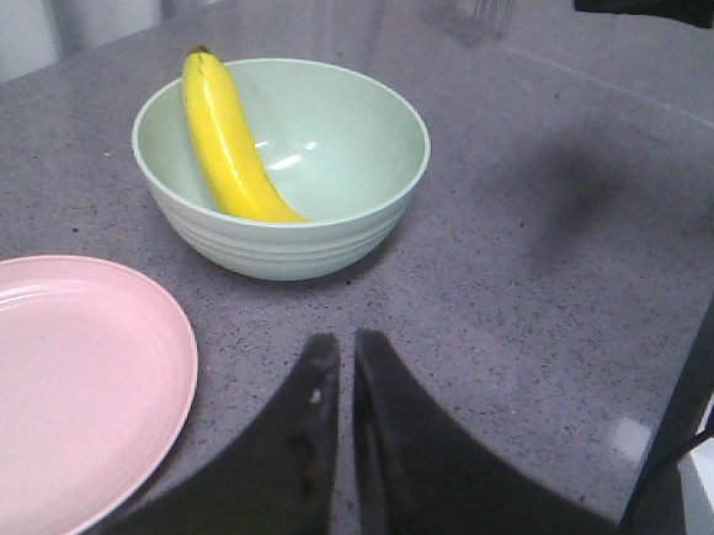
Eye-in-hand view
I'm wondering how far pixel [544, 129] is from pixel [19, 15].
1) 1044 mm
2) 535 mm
2
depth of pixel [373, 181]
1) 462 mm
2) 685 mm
1
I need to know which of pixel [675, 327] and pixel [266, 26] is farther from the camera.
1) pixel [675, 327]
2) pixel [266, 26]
2
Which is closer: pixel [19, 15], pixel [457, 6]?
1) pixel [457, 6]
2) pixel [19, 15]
2
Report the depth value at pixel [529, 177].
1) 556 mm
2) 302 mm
1
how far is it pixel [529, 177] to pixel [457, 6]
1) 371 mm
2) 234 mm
1
